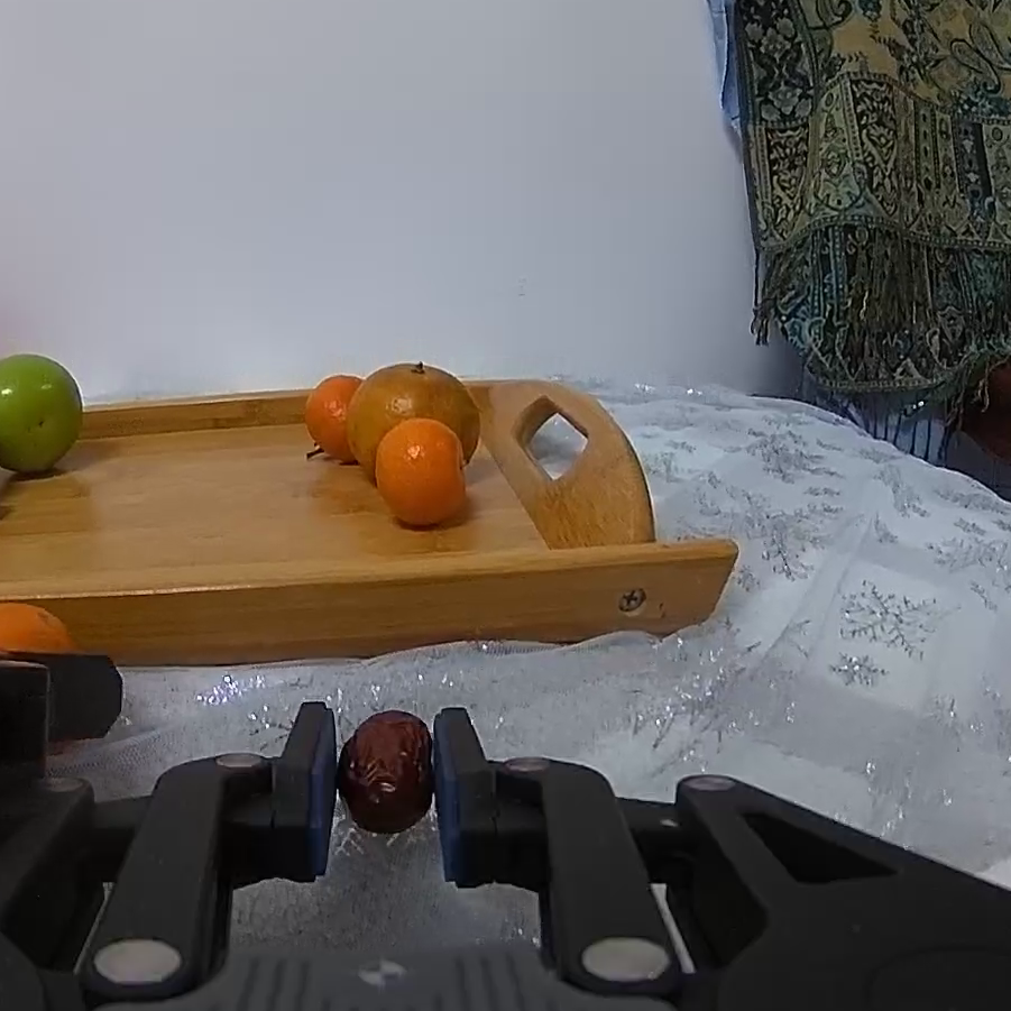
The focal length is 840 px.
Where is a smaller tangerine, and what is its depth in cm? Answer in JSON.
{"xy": [416, 456], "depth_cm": 28.2}
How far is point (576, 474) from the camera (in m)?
0.290
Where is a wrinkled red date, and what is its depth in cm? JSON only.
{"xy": [385, 764], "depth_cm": 12.8}
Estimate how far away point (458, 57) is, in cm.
66.2
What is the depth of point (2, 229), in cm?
68.2
